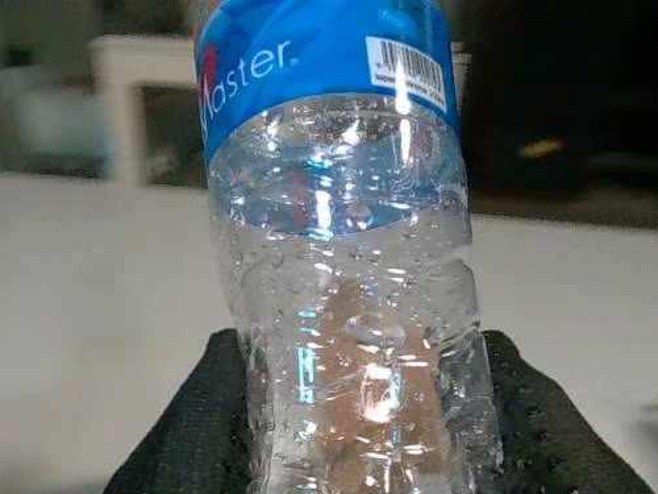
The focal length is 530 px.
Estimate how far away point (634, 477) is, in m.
0.063
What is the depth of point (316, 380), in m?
0.080
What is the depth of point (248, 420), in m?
0.081
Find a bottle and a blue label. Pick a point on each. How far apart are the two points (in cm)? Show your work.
Bottle: pixel (328, 102), depth: about 8.5 cm
Blue label: pixel (269, 53), depth: about 8.7 cm
Difference in the image plane: about 1.3 cm
Depth difference = 8.7 - 8.5 = 0.2 cm
Distance = sqrt(difference in the image plane^2 + depth difference^2) = sqrt(1.3^2 + 0.2^2) = 1.3 cm
